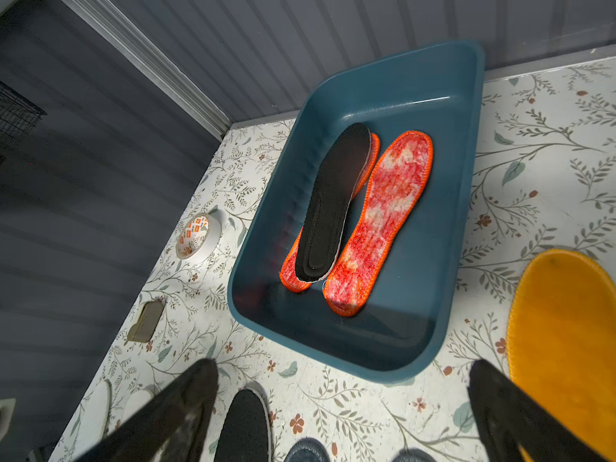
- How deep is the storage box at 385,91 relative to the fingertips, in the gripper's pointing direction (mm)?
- 353 millimeters
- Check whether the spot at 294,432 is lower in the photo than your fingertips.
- yes
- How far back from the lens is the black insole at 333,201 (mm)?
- 352 millimeters
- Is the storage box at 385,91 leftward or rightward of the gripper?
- right
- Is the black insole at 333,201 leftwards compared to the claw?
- yes
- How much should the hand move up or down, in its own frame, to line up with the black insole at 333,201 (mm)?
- down 40 millimeters
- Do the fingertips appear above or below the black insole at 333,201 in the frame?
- below
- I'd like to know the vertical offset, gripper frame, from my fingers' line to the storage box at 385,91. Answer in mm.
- up 84 millimeters
